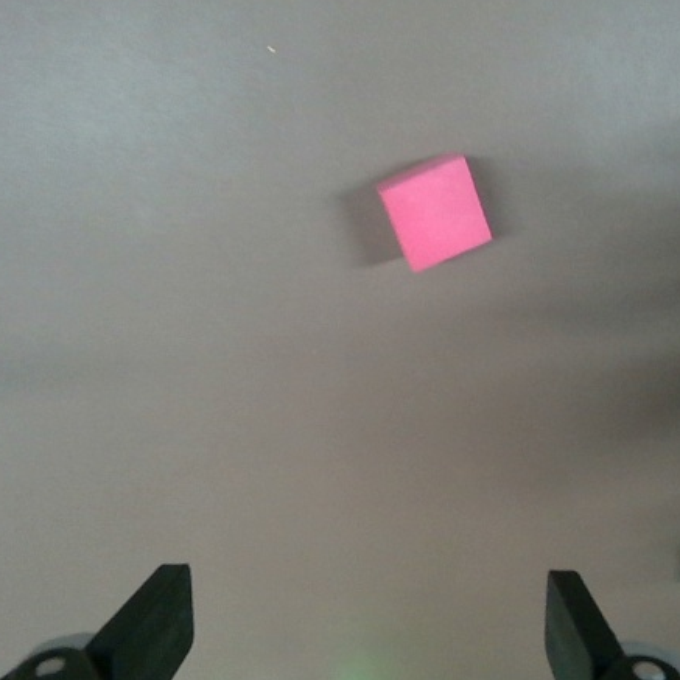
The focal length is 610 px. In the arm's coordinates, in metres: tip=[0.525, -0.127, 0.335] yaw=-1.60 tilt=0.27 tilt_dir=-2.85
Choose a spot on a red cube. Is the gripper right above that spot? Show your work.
Red cube: pixel (438, 212)
Where the gripper would land: (357, 311)
Offset right in the image: about 0.058 m
Offset up in the image: about 0.081 m
Image right, in the arm's axes = (cos(yaw), sin(yaw)) = (cos(-1.60), sin(-1.60)) = (-0.029, -1.000)
Image up, in the arm's axes = (-sin(yaw), cos(yaw)) = (1.000, -0.029)
Move = offset right * image right + offset up * image up = 0.058 * (-0.029, -1.000) + 0.081 * (1.000, -0.029) = (0.079, -0.060) m
Goal = tip + move = (0.525, -0.127) + (0.079, -0.060) = (0.604, -0.187) m
Distance to move = sqrt(0.079^2 + (-0.060)^2) = 0.099 m
Lined up (within 0.02 m)? 0.099 >= 0.02, so no
